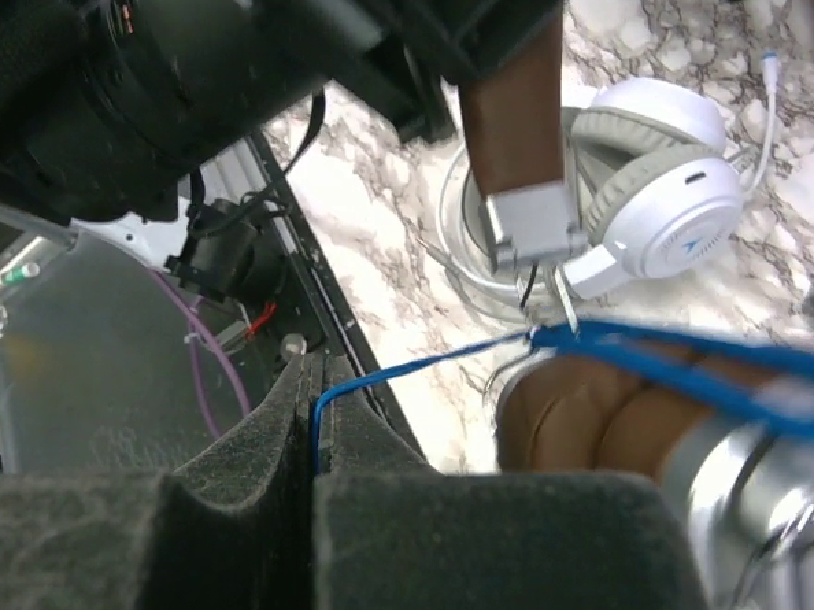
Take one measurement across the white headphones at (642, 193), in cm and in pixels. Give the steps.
True size ≈ 13.9 cm
Edges: (613, 86), (665, 275)
Apparent size = √((665 − 613)² + (275 − 86)²) = 196 px
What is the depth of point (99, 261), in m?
0.793
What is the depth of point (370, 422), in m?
0.096
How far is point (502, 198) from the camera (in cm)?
20.6
